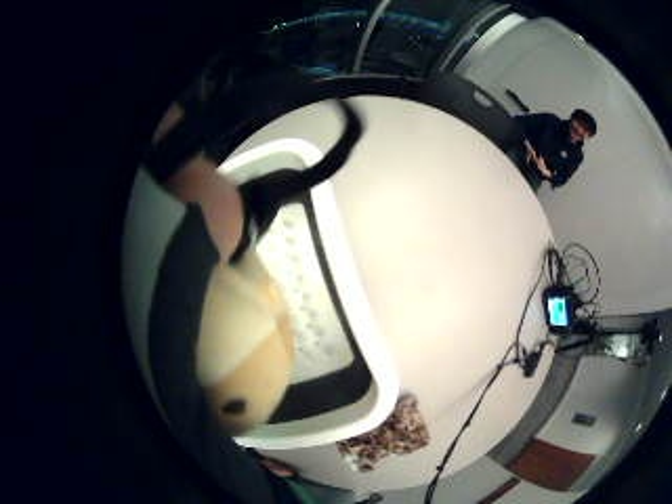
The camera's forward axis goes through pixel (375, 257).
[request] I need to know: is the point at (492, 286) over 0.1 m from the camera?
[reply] Yes.
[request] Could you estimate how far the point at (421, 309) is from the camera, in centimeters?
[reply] 22.7 cm.
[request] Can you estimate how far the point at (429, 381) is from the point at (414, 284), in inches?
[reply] 7.0 in.
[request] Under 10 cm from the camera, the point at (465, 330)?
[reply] No.
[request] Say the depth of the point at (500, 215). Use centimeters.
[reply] 29.4 cm.
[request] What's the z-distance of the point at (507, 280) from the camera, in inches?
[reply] 11.3 in.
